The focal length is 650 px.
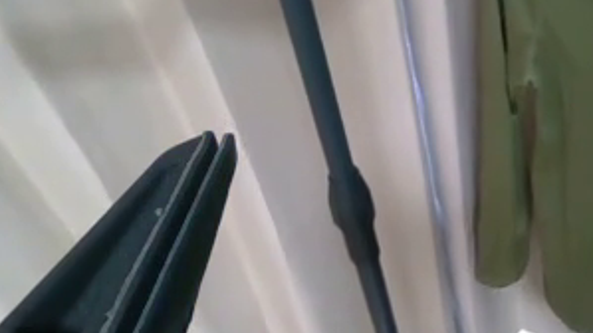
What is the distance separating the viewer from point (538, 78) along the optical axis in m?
0.489

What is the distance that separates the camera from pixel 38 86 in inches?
25.20

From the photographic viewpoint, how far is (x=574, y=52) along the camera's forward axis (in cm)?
44.4

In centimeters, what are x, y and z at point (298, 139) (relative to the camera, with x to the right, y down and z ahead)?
(0.5, -3.0, 70.6)

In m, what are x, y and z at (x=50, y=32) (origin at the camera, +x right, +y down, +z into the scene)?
(-0.207, -0.116, 0.605)

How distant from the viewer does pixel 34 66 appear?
627 millimetres

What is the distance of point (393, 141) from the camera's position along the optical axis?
69.9 cm

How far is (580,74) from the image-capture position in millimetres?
452

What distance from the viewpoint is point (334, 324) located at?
37.46 inches

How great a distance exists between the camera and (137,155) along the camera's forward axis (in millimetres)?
706

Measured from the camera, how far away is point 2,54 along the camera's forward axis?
0.616m
